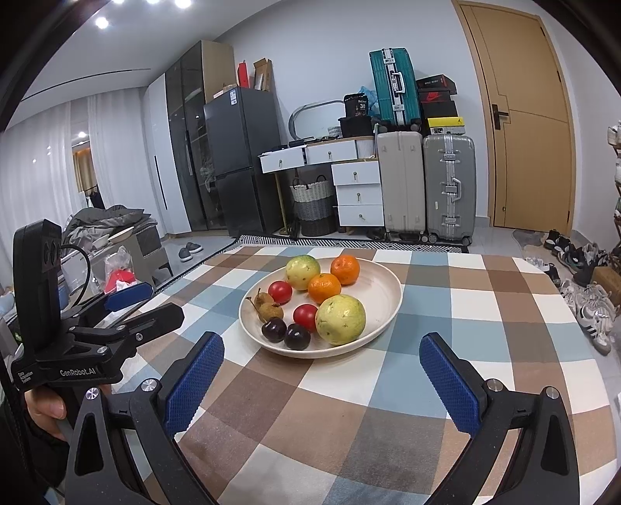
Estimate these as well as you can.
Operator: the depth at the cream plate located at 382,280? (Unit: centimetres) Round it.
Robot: 35
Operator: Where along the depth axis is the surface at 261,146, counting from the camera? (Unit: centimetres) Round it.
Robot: 220
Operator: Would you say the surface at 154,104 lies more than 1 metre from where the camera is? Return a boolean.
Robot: true
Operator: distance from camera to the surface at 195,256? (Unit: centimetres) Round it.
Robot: 236
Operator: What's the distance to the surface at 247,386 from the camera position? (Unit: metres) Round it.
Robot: 0.23
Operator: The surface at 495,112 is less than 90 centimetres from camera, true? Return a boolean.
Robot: false
